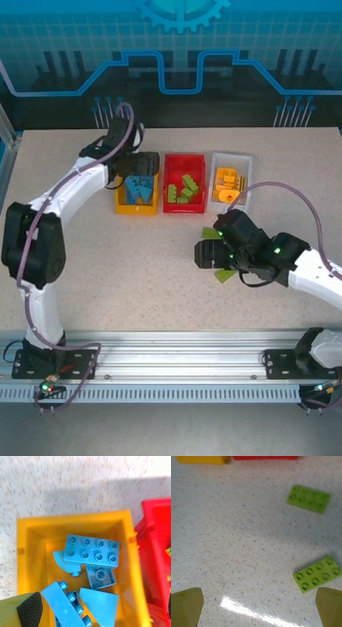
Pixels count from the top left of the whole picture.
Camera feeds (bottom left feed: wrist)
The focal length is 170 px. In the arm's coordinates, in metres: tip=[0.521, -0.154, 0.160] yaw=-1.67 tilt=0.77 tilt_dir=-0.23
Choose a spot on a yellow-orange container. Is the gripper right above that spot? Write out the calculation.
Yellow-orange container: at (73, 519)
Where the gripper would land: (94, 595)
Gap right in the image ≈ -0.026 m
Gap up in the image ≈ 0.077 m
Image right, in the arm's axes = (cos(yaw), sin(yaw)) = (cos(-1.67), sin(-1.67)) = (-0.099, -0.995)
Image up, in the arm's axes = (-sin(yaw), cos(yaw)) = (0.995, -0.099)
Move = gap right × image right + gap up × image up = -0.026 × (-0.099, -0.995) + 0.077 × (0.995, -0.099) = (0.079, 0.018) m
Target = tip + move = (0.521, -0.154) + (0.079, 0.018) = (0.600, -0.136) m
Distance to move = √(0.079² + 0.018²) = 0.081 m
Lined up (within 0.02 m)? 0.081 ≥ 0.02, so no
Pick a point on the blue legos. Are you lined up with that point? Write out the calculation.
Blue legos: at (92, 550)
Where the gripper would land: (94, 595)
Gap right in the image ≈ -0.005 m
Gap up in the image ≈ 0.050 m
Image right, in the arm's axes = (cos(yaw), sin(yaw)) = (cos(-1.67), sin(-1.67)) = (-0.099, -0.995)
Image up, in the arm's axes = (-sin(yaw), cos(yaw)) = (0.995, -0.099)
Move = gap right × image right + gap up × image up = -0.005 × (-0.099, -0.995) + 0.050 × (0.995, -0.099) = (0.050, 0.000) m
Target = tip + move = (0.521, -0.154) + (0.050, 0.000) = (0.571, -0.154) m
Distance to move = √(0.050² + 0.000²) = 0.050 m
Lined up (within 0.02 m)? 0.050 ≥ 0.02, so no
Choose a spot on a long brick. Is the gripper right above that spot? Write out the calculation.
Long brick: at (67, 612)
Where the gripper would land: (94, 595)
Gap right in the image ≈ -0.029 m
Gap up in the image ≈ -0.016 m
Image right, in the arm's axes = (cos(yaw), sin(yaw)) = (cos(-1.67), sin(-1.67)) = (-0.099, -0.995)
Image up, in the arm's axes = (-sin(yaw), cos(yaw)) = (0.995, -0.099)
Move = gap right × image right + gap up × image up = -0.029 × (-0.099, -0.995) + (-0.016) × (0.995, -0.099) = (-0.013, 0.030) m
Target = tip + move = (0.521, -0.154) + (-0.013, 0.030) = (0.508, -0.124) m
Distance to move = √((-0.013)² + 0.030²) = 0.033 m
Lined up (within 0.02 m)? 0.033 ≥ 0.02, so no
